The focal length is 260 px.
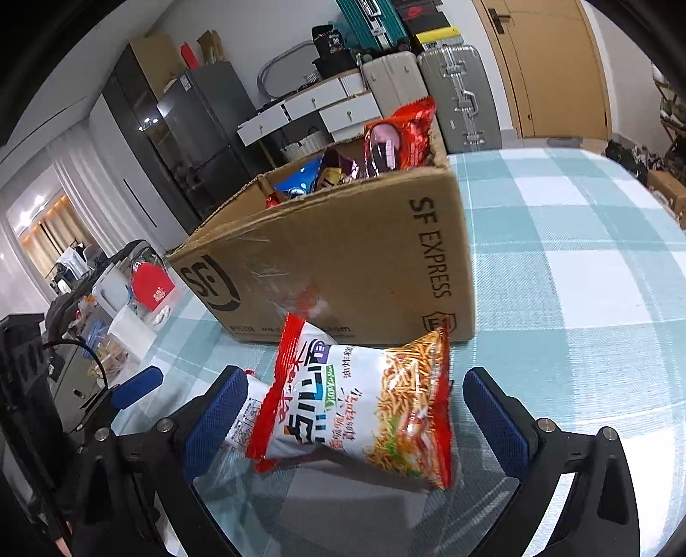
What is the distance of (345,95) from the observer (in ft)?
4.384

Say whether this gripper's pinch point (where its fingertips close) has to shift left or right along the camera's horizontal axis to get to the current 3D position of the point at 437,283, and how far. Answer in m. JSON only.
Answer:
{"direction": "right", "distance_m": 0.038}

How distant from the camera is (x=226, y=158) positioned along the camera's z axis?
1.872 metres

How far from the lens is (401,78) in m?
1.153

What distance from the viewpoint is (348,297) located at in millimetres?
141

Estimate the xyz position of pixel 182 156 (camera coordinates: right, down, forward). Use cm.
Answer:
(-173.9, -140.9, 193.9)

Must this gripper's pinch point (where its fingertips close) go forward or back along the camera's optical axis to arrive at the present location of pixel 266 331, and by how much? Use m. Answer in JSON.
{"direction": "forward", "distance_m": 0.079}

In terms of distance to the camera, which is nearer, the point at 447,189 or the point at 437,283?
the point at 447,189

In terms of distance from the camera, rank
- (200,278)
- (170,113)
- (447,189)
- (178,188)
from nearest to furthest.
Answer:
(447,189) < (200,278) < (170,113) < (178,188)

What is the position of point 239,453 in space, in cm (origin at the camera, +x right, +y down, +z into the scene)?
(-8.7, 11.8, 15.8)

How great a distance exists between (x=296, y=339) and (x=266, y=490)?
10.7cm

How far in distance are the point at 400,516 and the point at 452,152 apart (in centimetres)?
181.5

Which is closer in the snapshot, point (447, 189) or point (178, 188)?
point (447, 189)

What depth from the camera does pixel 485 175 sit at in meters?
0.305

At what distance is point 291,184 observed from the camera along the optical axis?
0.227 m

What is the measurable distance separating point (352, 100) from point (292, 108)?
1.435 ft

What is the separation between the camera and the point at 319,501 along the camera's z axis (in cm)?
11.8

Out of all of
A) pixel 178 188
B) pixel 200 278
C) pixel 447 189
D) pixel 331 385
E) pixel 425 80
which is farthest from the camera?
pixel 178 188

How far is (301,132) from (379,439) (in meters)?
2.108

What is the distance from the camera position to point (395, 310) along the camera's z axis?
141 millimetres

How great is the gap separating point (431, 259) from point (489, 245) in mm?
136

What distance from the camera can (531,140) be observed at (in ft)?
4.866

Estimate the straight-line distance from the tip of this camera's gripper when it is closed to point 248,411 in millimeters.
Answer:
79

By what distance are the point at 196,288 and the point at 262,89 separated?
8.191ft

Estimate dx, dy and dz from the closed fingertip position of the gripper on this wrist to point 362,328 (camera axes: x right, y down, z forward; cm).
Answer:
(0.3, -1.6, 3.2)

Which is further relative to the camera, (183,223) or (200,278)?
(183,223)

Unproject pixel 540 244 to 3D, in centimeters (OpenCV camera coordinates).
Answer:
(16.4, -4.6, 18.7)
